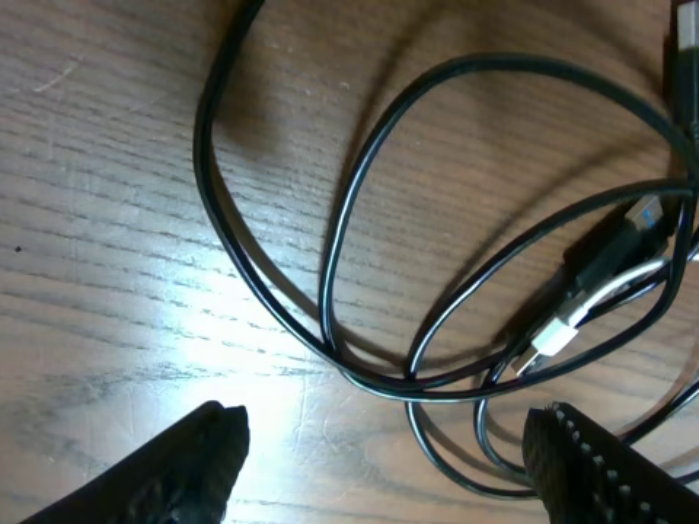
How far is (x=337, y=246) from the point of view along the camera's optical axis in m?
0.149

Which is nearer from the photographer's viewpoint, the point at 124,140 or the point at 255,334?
the point at 124,140

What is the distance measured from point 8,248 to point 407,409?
141mm

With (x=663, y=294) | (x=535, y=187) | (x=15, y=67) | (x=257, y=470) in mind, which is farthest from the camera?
(x=257, y=470)

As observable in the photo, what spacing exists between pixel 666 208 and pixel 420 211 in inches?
3.68

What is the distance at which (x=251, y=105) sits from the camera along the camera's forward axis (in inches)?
5.08

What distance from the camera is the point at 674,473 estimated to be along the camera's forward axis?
9.79 inches

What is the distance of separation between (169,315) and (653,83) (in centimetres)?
17.0

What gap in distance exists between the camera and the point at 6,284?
0.467ft

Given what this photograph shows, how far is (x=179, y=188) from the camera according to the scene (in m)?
0.137

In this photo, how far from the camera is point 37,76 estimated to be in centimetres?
11.9

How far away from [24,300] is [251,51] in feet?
0.322

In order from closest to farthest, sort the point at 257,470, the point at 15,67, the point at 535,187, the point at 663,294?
1. the point at 15,67
2. the point at 535,187
3. the point at 663,294
4. the point at 257,470

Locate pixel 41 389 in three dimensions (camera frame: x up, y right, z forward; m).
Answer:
(-0.041, -0.099, 0.160)

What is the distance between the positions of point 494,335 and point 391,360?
41mm

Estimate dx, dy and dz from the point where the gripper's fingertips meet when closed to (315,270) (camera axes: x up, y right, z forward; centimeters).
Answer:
(3.1, -1.8, 6.0)

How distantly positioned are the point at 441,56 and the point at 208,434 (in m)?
0.111

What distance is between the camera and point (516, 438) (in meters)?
0.211

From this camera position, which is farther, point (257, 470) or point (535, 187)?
point (257, 470)

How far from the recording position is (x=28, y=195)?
0.433ft

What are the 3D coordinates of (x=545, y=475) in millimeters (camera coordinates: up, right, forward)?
(-44, 40, 93)

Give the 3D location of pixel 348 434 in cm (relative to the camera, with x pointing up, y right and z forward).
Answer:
(-7.0, 0.0, 19.2)

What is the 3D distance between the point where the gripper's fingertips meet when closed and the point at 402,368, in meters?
0.087

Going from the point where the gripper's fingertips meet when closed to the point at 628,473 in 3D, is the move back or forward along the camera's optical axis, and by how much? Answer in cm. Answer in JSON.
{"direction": "back", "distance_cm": 3.2}

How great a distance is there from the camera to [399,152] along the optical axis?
0.462 ft

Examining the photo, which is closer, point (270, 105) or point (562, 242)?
point (270, 105)

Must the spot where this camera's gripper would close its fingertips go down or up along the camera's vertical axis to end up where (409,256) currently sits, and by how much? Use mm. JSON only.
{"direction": "up", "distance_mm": 36}
